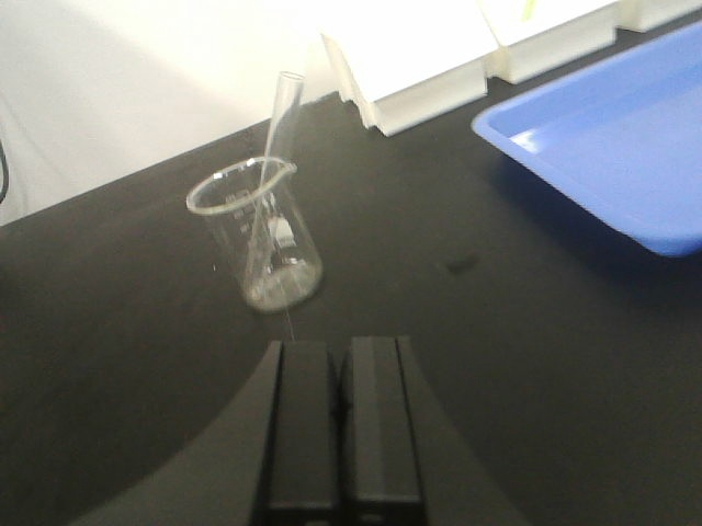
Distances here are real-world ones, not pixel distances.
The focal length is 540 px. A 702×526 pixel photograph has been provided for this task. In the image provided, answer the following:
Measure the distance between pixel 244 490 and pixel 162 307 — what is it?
44.0 cm

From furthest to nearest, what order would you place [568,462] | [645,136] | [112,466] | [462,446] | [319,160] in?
[319,160], [645,136], [112,466], [568,462], [462,446]

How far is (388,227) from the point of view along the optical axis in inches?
18.32

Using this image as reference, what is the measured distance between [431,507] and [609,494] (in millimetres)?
207

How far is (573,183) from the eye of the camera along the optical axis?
37.0 centimetres

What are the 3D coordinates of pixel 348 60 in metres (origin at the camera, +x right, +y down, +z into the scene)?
(0.006, -0.198, 0.592)

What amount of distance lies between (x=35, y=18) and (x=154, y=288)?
469 mm

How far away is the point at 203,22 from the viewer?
2.541ft

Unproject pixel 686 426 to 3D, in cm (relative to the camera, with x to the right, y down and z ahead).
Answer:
(15.3, 8.3, 24.5)

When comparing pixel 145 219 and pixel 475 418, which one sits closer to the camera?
pixel 475 418

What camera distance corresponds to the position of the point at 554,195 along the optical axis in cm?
42.2

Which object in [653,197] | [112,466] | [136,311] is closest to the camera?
[112,466]

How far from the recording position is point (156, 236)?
61.7 cm

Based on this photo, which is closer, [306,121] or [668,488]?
[668,488]

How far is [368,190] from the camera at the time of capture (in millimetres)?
536

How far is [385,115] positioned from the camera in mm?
612

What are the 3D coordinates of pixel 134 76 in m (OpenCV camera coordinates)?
(-0.303, -0.241, 0.788)

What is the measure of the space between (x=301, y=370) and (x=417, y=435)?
0.027m

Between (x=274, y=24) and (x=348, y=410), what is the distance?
0.793m

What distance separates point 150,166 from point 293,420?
0.823 m

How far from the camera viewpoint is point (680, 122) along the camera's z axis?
1.458ft

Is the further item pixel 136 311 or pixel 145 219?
pixel 145 219

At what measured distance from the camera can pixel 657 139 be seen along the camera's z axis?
1.421ft
